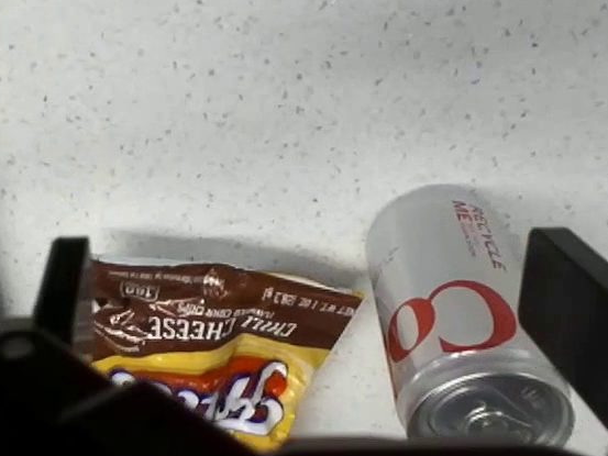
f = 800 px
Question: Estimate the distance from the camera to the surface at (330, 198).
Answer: I'd say 0.356 m.

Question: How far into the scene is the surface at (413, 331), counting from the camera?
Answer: Roughly 0.298 m.

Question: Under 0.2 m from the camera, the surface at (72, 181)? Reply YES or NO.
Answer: NO

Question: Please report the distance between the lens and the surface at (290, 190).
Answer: About 0.352 m from the camera.

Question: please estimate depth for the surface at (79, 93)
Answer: Roughly 0.314 m from the viewpoint.

